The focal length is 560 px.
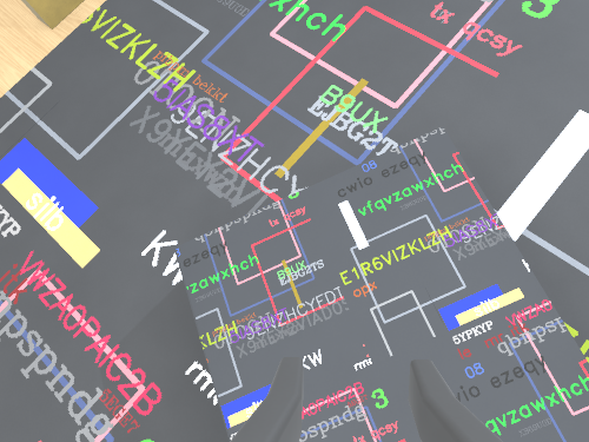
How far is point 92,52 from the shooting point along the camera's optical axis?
0.372 metres

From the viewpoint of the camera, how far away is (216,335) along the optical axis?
0.804 feet

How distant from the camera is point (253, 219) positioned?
0.263 meters

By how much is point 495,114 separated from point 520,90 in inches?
0.76

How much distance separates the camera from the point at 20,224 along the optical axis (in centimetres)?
32.9

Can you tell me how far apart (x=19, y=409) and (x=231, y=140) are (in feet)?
0.568

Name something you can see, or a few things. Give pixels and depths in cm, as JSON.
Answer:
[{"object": "book", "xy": [388, 304], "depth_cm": 23.2}]

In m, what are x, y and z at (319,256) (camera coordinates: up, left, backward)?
(-0.016, -0.011, -0.248)

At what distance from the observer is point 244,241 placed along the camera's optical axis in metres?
0.260

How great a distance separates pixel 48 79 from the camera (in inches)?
14.63

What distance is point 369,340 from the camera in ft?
0.750

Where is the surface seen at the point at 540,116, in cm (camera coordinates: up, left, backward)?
(5.3, -12.4, -27.9)

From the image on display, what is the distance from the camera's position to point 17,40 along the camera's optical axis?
1.586 meters

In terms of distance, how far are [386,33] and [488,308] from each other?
0.176 metres
